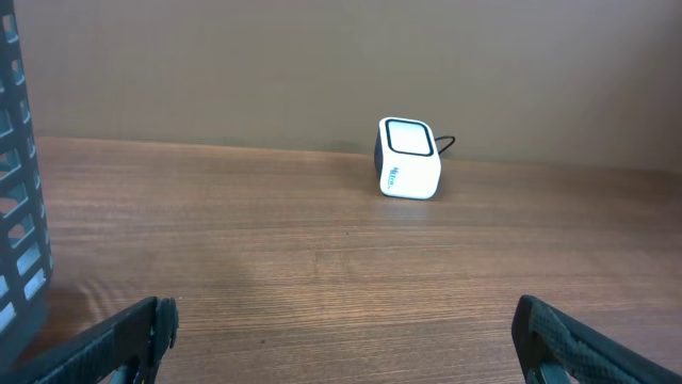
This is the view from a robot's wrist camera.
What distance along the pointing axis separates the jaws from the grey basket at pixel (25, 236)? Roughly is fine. ~11 cm
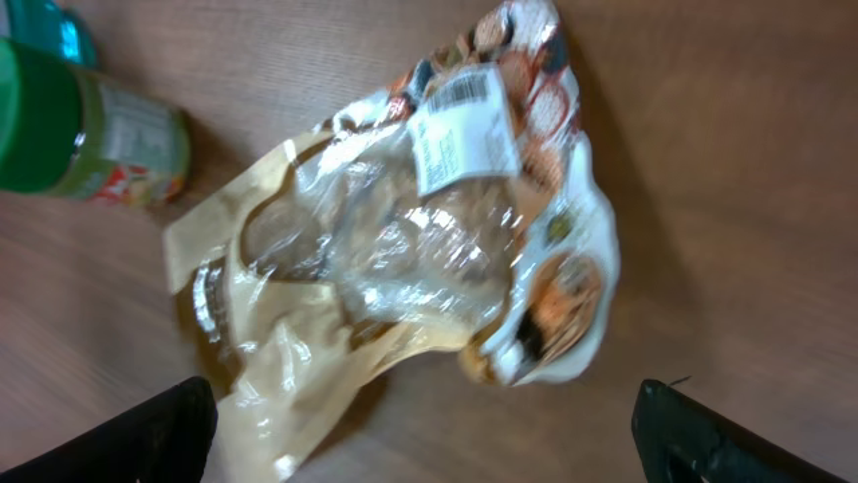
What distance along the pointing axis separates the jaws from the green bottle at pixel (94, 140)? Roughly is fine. ~13 cm
